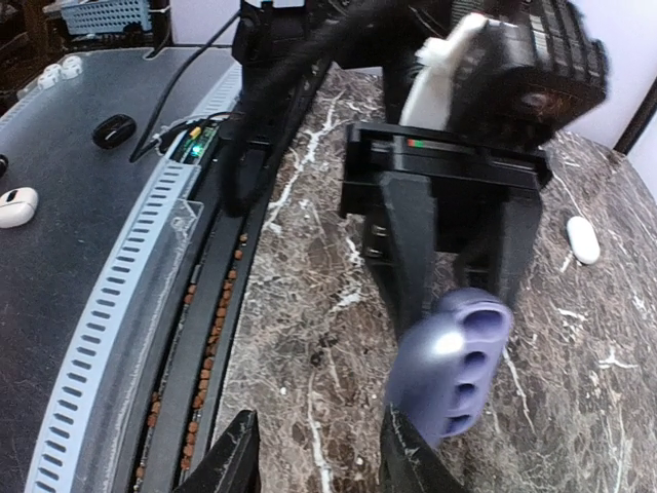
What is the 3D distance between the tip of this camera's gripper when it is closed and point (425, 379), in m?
0.035

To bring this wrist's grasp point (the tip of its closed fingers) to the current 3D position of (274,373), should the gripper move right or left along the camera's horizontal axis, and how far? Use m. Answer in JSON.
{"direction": "left", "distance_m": 0.031}

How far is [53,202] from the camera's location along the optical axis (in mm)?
296

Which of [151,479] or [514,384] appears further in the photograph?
[514,384]

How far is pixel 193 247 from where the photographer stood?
11.35 inches

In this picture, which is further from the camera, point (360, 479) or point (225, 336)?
point (225, 336)

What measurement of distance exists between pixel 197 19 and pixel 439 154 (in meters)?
0.606

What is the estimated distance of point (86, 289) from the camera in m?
0.247

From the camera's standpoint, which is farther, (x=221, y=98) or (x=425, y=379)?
(x=221, y=98)

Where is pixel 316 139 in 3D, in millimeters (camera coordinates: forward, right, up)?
(403, -3, 128)

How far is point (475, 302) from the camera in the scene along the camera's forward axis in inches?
4.23

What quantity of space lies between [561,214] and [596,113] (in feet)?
1.370

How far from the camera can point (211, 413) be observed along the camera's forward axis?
0.210 meters

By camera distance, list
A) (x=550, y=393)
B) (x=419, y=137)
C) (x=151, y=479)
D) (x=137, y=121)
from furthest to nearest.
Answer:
(x=137, y=121), (x=550, y=393), (x=151, y=479), (x=419, y=137)

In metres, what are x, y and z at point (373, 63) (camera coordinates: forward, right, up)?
(0.217, 0.037, 0.126)

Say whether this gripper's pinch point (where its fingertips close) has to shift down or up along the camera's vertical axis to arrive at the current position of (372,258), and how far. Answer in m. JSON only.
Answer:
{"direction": "up", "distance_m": 0.047}

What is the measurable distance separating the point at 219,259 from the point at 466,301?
220 mm

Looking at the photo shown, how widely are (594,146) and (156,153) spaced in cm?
76.7

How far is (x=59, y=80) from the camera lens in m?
0.457

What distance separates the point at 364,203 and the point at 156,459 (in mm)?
205

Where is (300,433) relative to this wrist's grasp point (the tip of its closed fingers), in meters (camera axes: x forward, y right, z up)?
(0.117, -0.013, -0.071)

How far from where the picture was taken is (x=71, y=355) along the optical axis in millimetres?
212

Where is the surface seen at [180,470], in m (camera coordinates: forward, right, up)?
(0.186, -0.091, -0.146)

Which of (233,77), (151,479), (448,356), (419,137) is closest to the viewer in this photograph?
(448,356)

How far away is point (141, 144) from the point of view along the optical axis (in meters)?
0.357

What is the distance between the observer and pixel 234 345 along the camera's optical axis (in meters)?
0.243

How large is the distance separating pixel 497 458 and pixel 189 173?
378 millimetres
